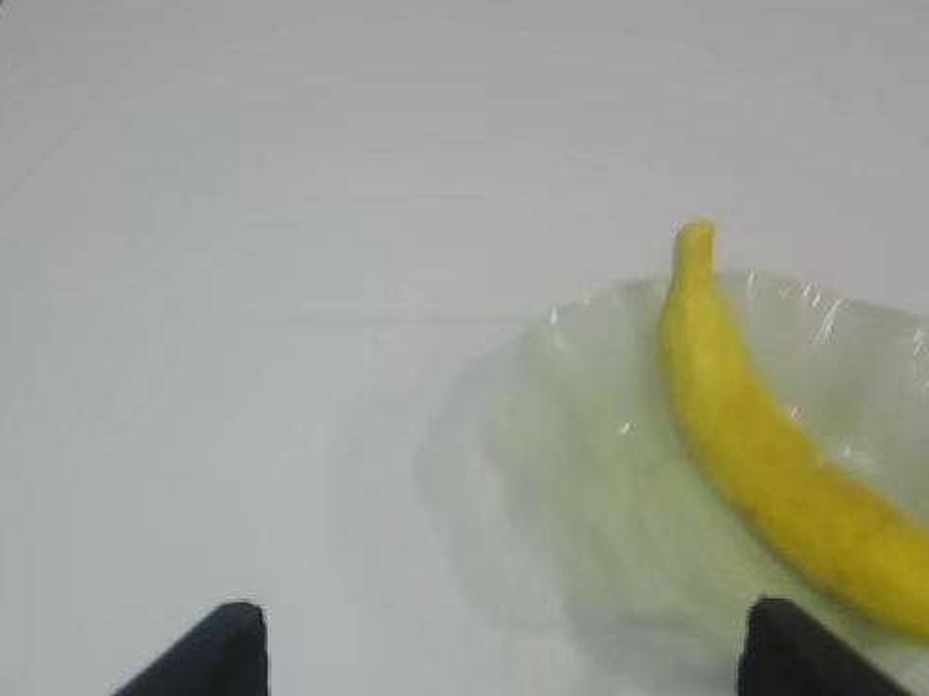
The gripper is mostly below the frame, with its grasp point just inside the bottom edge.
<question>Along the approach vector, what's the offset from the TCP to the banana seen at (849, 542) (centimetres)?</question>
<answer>around 20.6 centimetres</answer>
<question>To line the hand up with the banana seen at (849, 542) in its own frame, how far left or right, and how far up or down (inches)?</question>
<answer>right 5.1 inches; down 3.6 inches</answer>
